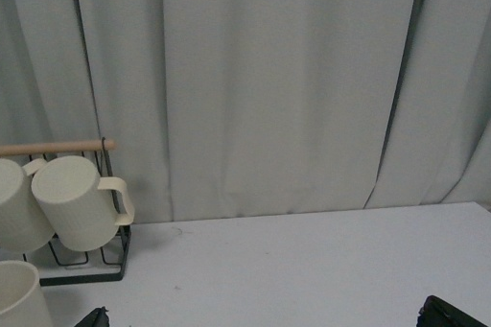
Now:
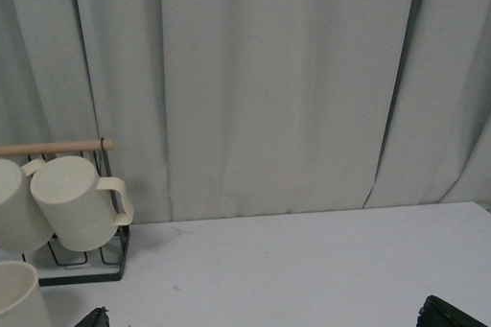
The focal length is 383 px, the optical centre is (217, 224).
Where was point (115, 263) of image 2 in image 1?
[116, 263]
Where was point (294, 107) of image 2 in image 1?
[296, 107]
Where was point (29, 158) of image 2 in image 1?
[30, 158]
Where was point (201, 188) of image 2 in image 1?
[202, 188]
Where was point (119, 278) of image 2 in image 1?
[120, 278]
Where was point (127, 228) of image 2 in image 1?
[128, 228]
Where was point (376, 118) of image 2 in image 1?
[377, 118]
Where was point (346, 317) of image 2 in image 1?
[348, 318]
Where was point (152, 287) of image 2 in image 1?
[153, 287]
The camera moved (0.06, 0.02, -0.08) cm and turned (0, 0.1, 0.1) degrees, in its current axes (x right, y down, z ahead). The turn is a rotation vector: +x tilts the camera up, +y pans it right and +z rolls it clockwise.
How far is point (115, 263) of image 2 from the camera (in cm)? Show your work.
Same point in image 1: (116, 263)
Lens distortion: small
Without the rotation = (116, 263) rotated by (0, -0.1, -0.1) degrees = (115, 263)
Shift in x = 115 − 115 = 0 px, too small to triangulate
Depth by eye ≈ 54.8 cm
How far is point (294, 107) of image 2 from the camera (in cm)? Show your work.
Same point in image 1: (296, 107)
Lens distortion: small
Without the rotation = (296, 107) rotated by (0, -0.1, -0.1) degrees = (295, 107)
Shift in x = 295 − 294 = 1 px, too small to triangulate
Depth by eye ≈ 55.2 cm
